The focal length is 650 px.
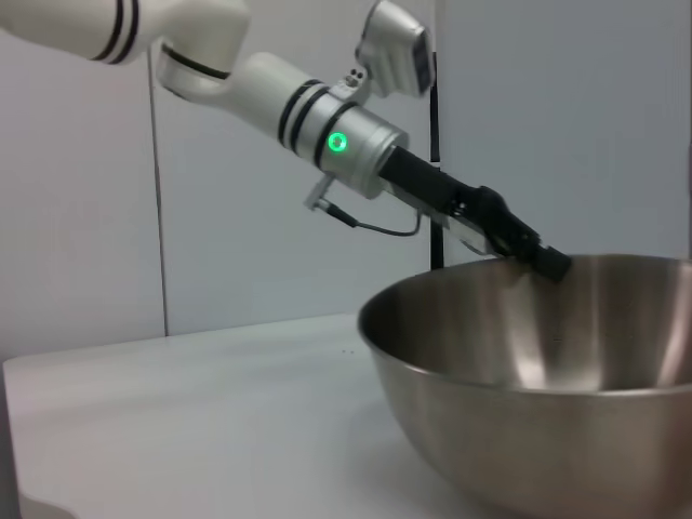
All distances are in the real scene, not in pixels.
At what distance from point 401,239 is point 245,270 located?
0.251m

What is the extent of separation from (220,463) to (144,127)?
0.470 metres

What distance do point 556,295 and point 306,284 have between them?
462mm

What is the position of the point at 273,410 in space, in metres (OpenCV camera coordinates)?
(-0.068, 0.127, 0.558)

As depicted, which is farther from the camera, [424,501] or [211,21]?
[211,21]

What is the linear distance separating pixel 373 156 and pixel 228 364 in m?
0.312

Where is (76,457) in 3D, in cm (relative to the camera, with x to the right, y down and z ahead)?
(-19.9, 14.1, 47.4)

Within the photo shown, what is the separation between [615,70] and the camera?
0.728 metres

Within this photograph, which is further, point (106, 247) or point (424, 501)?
point (106, 247)

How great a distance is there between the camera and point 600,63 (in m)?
0.743

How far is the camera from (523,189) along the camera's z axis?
86.9 centimetres

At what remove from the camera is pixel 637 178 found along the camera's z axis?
72.5cm

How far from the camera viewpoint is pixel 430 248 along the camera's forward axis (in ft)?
3.350

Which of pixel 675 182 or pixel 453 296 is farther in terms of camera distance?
pixel 675 182

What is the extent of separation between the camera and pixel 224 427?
521mm

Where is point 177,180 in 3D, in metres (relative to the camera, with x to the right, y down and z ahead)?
(-0.216, -0.100, 0.810)

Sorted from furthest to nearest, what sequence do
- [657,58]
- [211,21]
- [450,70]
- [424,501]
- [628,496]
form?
[450,70] > [657,58] > [211,21] > [424,501] > [628,496]

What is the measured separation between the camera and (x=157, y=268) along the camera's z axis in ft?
2.671

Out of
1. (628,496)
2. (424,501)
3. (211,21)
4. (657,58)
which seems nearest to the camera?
(628,496)

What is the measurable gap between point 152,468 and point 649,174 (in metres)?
0.575

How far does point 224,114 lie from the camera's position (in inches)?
32.54

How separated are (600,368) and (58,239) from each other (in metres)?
0.594

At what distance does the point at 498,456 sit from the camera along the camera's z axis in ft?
1.111
